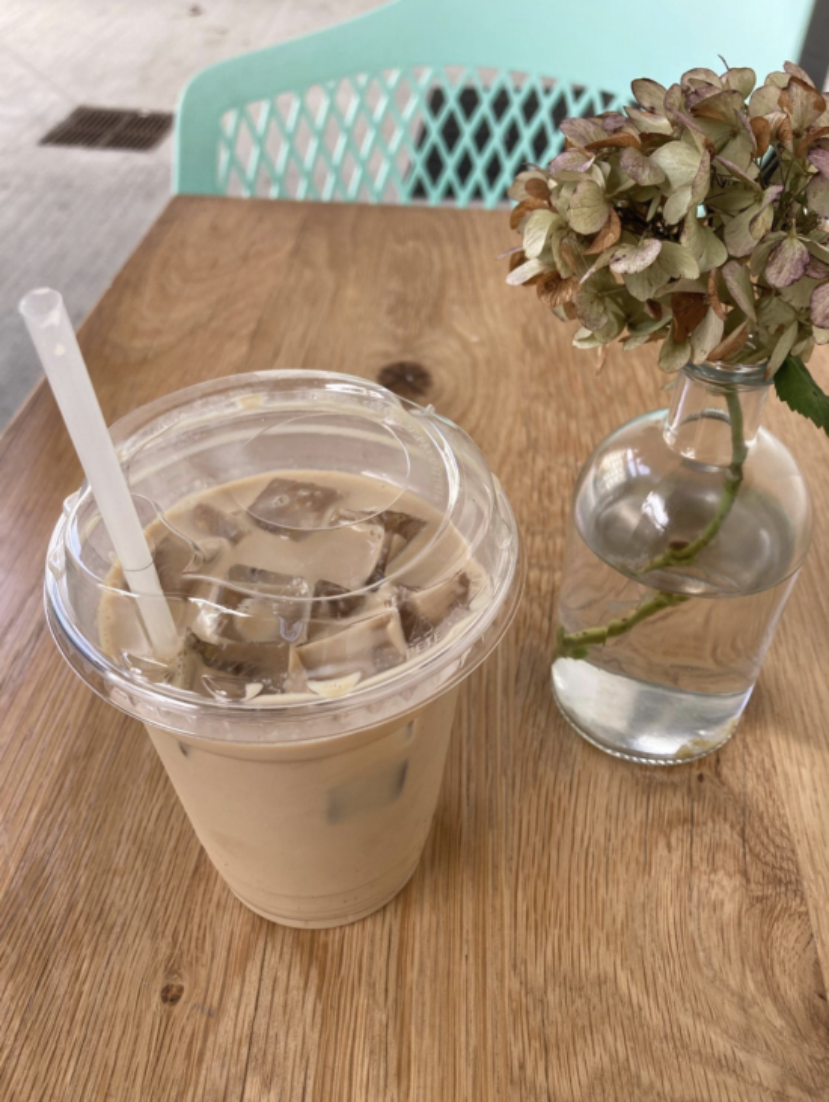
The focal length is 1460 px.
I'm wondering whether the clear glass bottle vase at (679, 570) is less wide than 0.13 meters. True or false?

true

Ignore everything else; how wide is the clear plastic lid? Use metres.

Around 0.108 meters, I'd say.

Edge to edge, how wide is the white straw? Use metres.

It measures about 0.007 meters.

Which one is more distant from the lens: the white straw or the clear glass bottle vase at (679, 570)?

The clear glass bottle vase is further.

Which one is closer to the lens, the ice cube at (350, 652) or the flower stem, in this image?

I'd say the ice cube.

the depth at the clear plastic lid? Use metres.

0.335 meters or so.

